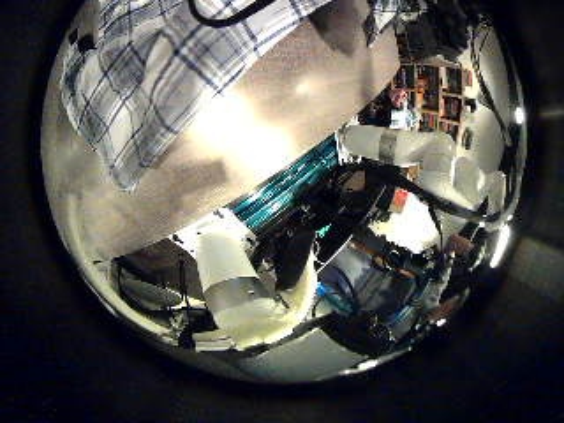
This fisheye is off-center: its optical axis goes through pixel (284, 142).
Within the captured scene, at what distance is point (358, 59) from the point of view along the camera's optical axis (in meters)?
0.233

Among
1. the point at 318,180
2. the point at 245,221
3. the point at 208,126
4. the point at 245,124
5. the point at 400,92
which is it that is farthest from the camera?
the point at 400,92

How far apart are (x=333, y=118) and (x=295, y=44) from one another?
13.0 centimetres

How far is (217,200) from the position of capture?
0.130 meters

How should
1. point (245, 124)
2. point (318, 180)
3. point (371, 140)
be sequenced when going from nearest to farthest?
point (245, 124), point (371, 140), point (318, 180)

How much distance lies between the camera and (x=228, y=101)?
0.118 metres

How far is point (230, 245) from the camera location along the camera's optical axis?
18.4 cm

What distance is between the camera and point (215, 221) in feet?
0.689

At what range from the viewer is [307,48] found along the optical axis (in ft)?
0.509

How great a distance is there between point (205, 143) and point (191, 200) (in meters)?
0.062

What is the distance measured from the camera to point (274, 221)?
12.29 inches

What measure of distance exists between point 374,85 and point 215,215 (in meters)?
0.479

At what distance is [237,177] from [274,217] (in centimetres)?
23.0

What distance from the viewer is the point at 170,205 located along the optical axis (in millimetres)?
100

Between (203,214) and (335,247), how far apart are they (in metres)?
0.276

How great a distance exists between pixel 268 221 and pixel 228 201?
0.689 ft

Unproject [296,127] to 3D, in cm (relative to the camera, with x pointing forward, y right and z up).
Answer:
(17.3, 1.7, 1.9)

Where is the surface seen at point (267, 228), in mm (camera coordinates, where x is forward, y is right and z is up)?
(303, -44, -219)

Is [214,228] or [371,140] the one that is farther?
[371,140]

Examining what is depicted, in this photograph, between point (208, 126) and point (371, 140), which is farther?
point (371, 140)

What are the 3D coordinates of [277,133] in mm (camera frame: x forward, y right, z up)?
(158, -8, 11)

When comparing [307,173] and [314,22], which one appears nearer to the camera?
[314,22]

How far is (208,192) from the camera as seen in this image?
0.123 metres
